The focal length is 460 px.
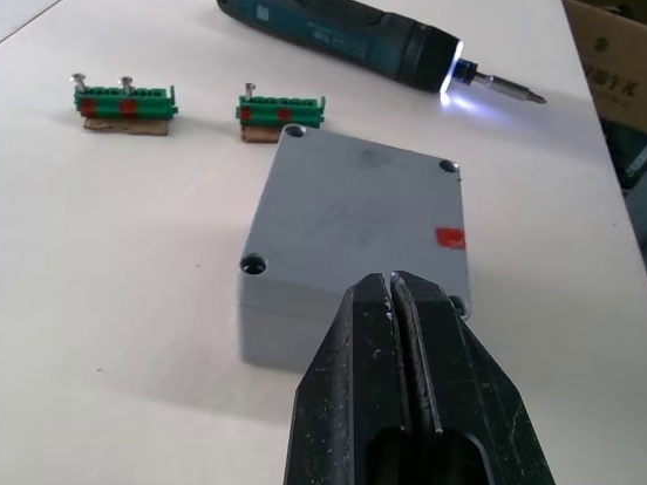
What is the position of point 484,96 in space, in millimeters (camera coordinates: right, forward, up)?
(115, 324, 104)

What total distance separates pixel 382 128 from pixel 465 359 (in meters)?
0.239

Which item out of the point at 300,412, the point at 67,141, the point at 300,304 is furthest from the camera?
the point at 67,141

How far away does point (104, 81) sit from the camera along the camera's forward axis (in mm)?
273

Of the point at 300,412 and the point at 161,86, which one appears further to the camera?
the point at 161,86

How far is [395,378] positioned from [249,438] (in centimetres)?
11.2

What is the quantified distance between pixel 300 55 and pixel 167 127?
0.120 metres

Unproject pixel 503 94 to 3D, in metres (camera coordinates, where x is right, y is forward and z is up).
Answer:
(0.131, 0.329, 0.108)

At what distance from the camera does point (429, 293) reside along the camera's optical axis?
0.078 meters

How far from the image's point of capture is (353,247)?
5.76 inches

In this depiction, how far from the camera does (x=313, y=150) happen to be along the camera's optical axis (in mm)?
175

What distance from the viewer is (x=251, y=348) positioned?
0.166 meters

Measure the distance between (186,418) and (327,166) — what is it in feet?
0.334

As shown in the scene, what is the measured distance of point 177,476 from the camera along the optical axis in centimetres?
14.7

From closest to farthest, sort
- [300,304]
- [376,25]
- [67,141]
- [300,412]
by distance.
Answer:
[300,412] → [300,304] → [67,141] → [376,25]

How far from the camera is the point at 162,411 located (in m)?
0.160

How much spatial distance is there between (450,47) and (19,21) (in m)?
0.274

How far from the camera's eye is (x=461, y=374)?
0.206 ft

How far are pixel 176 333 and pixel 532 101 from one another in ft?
0.954

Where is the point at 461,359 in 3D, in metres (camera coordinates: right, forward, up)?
(0.020, 0.065, -0.017)

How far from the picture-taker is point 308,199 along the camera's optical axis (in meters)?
0.158

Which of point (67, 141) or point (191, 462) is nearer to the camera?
point (191, 462)
